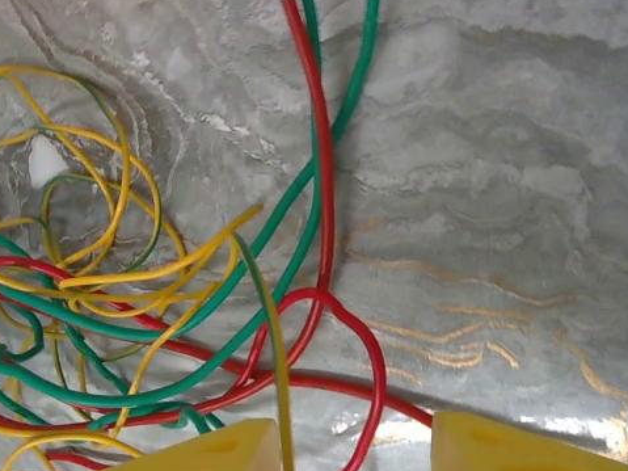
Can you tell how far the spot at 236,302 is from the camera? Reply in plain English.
Maybe 0.153 metres.
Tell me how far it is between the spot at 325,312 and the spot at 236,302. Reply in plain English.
It's about 0.030 metres.
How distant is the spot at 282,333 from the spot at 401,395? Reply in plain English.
roughly 0.038 metres
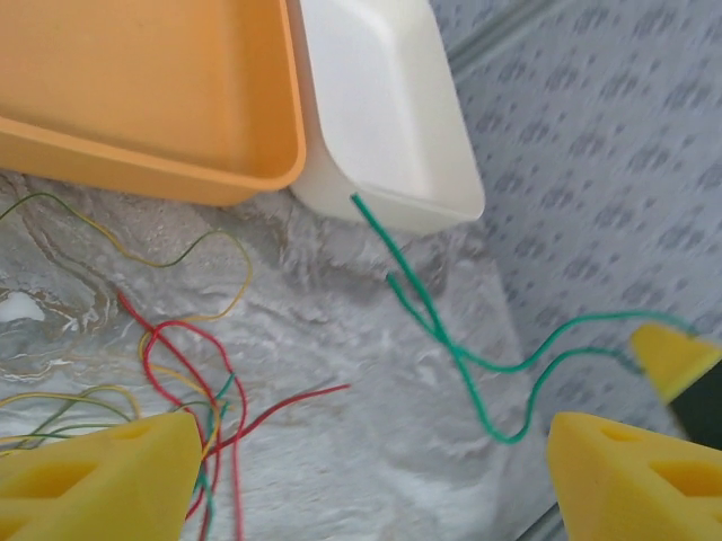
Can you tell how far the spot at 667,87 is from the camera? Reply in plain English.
Maybe 0.582 metres.
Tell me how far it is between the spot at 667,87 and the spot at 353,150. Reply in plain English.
It's about 0.434 metres.
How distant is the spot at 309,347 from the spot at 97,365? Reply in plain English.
roughly 0.163 metres
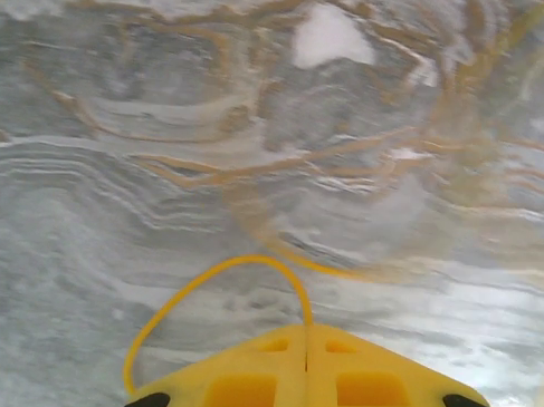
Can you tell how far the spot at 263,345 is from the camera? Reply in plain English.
Maybe 0.082 metres.
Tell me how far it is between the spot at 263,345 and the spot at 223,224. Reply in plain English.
It's about 0.039 metres.
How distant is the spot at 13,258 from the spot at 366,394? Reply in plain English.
roughly 0.090 metres
